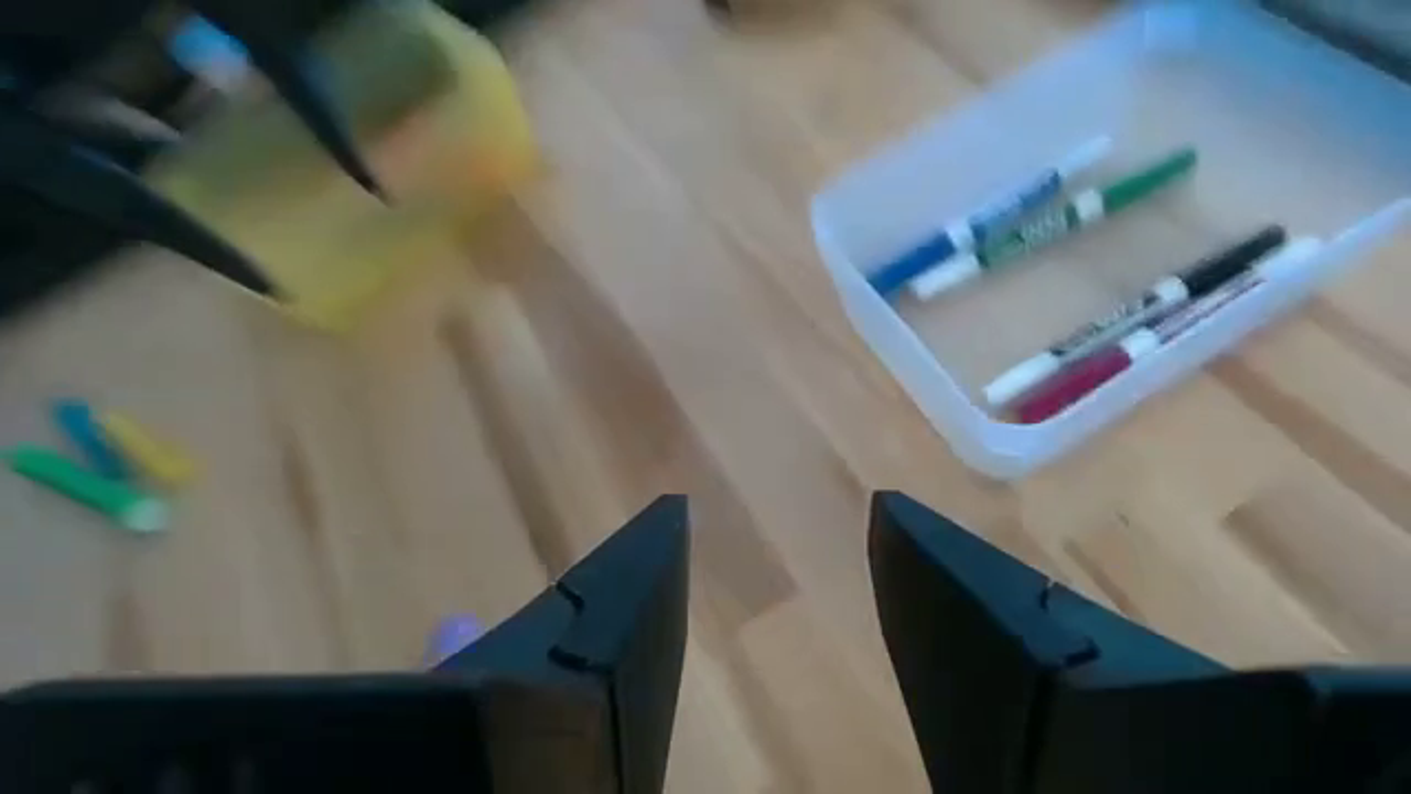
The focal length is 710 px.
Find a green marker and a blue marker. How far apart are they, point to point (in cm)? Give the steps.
Green marker: at (1099, 201), depth ≈ 30.7 cm
Blue marker: at (997, 219), depth ≈ 31.8 cm
Offset in the image plane ≈ 4.1 cm
Depth offset = 31.8 - 30.7 = 1.1 cm
Distance = √(offset in the image plane² + depth offset²) = √(4.1² + 1.1²) = 4.2 cm
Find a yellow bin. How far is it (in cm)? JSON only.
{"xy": [419, 76], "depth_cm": 46.1}
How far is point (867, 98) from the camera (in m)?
0.390
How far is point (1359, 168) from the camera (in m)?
0.257
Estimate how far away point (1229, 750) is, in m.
0.040
